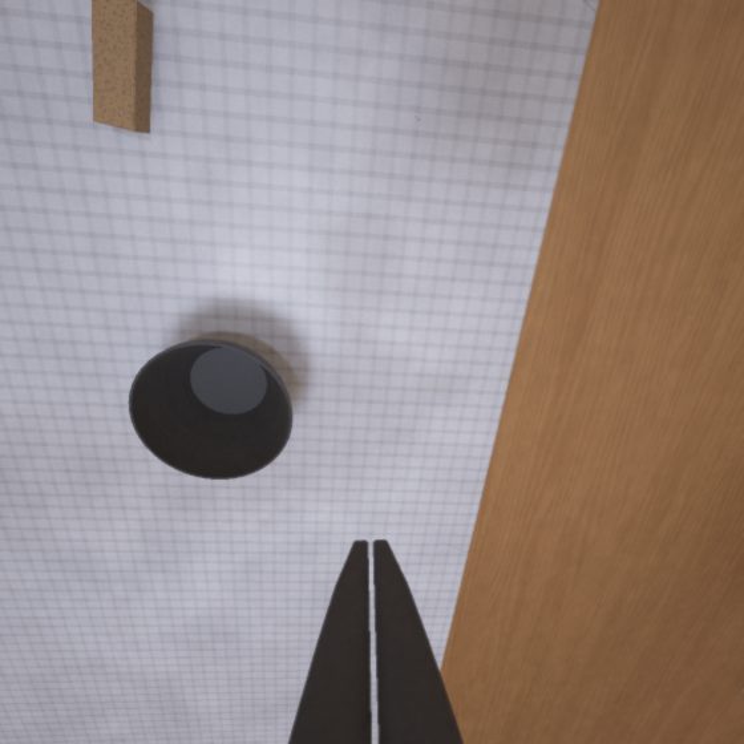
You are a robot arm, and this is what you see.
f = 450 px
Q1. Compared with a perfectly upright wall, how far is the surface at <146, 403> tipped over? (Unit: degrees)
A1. 19°

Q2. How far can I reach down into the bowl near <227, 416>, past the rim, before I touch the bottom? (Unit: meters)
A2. 0.04 metres

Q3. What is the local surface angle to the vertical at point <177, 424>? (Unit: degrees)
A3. 27°

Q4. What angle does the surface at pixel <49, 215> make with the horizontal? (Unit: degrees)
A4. 0°

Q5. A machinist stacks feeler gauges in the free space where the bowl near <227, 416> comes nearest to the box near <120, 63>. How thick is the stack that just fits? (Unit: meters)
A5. 0.10 metres

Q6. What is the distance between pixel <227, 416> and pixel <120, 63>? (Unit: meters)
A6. 0.20 metres

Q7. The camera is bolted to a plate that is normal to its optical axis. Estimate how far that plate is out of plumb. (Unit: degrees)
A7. 64°

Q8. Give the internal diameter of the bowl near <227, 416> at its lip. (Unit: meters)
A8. 0.09 metres

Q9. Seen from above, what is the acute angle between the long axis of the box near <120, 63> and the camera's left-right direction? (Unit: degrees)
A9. 77°

